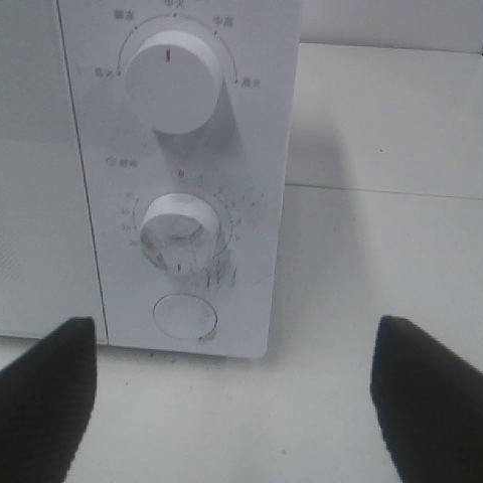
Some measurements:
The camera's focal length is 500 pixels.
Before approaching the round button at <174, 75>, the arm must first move 2.1 cm left and 5.6 cm up.
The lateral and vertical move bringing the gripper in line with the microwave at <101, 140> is 5.8 cm left and 2.6 cm up.
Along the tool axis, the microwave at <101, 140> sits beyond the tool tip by 12.3 cm.
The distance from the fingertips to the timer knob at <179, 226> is 11.3 cm.
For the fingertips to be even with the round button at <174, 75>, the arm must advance 9.6 cm.
